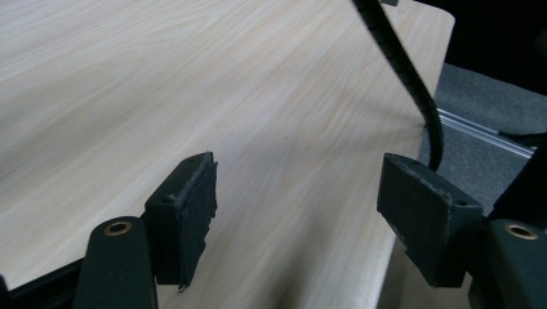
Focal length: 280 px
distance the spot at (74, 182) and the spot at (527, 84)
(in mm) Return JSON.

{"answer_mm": 1386}

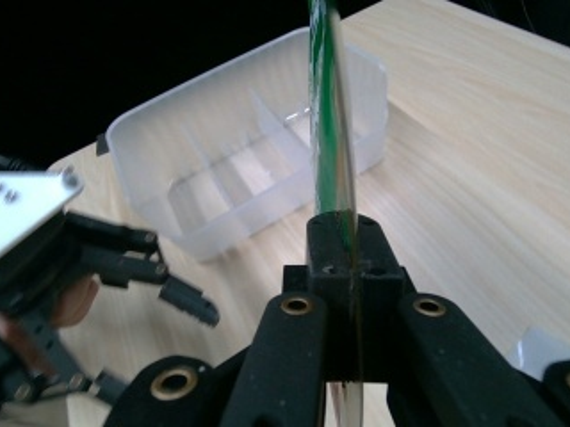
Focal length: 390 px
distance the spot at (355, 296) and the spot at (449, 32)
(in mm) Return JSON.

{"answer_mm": 534}

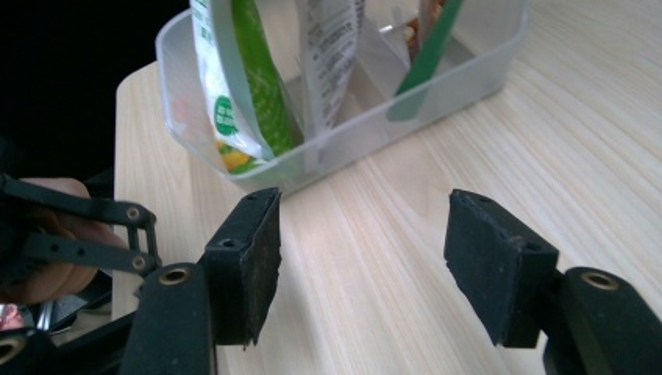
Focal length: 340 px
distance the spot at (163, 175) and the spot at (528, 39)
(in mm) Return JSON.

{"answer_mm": 337}

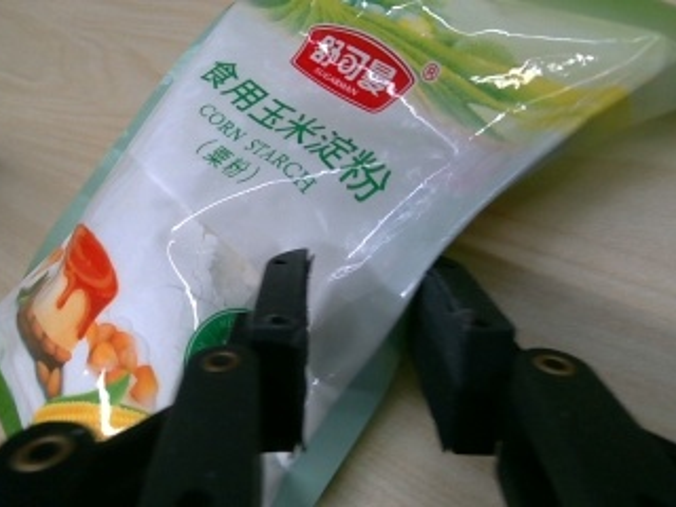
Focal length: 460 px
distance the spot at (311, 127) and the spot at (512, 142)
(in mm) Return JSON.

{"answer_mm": 44}

